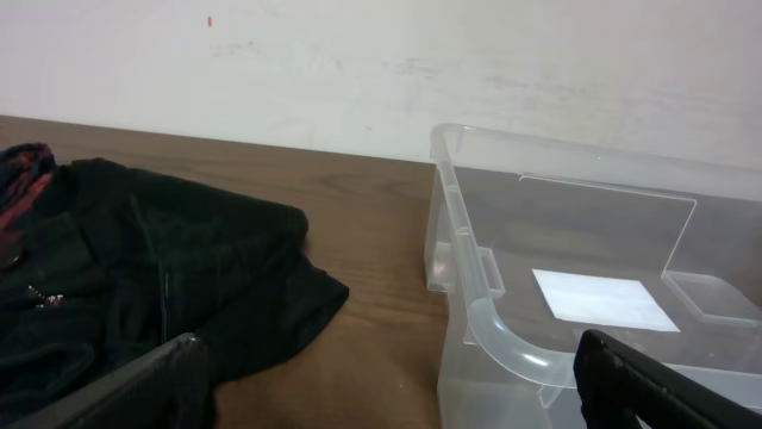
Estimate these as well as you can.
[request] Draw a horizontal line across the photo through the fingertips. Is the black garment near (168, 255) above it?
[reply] yes
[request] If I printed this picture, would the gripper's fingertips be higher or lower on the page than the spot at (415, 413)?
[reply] higher
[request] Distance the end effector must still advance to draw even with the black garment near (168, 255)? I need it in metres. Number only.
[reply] 0.135
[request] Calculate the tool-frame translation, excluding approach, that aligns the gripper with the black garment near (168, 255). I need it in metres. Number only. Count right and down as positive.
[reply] [-0.135, 0.057]
